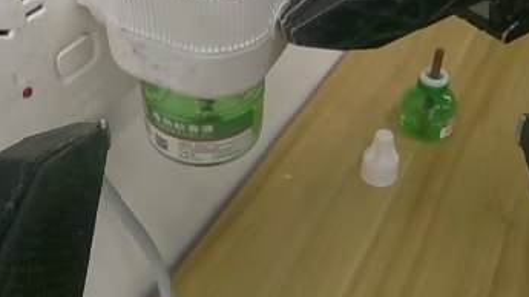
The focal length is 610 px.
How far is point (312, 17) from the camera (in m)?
0.178
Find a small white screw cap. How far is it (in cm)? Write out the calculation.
Location: (381, 159)
Edge pixels: (379, 129), (379, 187)
Size in the image = 187 - 129 = 58 px
Real size ≈ 4.3 cm
Depth = focal length · real size / size in the image = 610 · 4.3 / 58 = 45.2 cm
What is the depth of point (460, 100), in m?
0.522
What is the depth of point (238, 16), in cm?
17.1
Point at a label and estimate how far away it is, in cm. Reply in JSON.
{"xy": [204, 120], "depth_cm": 20.6}
